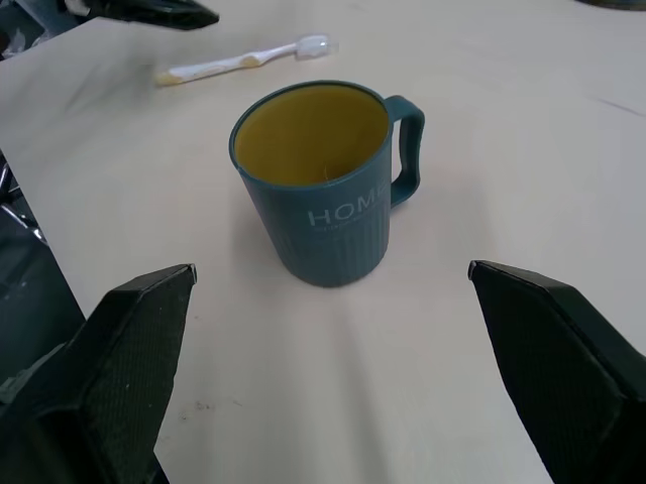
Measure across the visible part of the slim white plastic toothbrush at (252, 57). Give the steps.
True span ≈ 18.3 cm
Opposite edges: (155, 76), (330, 43)
Apparent span = √((330 − 155)² + (76 − 43)²) = 178 px
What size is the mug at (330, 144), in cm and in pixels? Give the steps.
True span ≈ 10.6 cm
Opposite edges: (301, 83), (384, 252)
Apparent span = √((384 − 301)² + (252 − 83)²) = 188 px
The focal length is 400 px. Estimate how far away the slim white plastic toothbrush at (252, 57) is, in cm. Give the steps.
Depth = focal length × true span ÷ apparent span = 400 × 18.3 ÷ 178 = 41.1 cm
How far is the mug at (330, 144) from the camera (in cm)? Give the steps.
Depth = focal length × true span ÷ apparent span = 400 × 10.6 ÷ 188 = 22.6 cm
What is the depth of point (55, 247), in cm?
29.5
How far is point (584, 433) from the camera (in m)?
0.062
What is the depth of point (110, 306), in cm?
7.2
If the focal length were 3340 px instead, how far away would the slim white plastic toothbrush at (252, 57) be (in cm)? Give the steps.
Depth = focal length × true span ÷ apparent span = 3340 × 18.3 ÷ 178 = 343.4 cm
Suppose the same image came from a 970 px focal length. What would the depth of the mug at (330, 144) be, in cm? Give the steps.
Depth = focal length × true span ÷ apparent span = 970 × 10.6 ÷ 188 = 54.7 cm
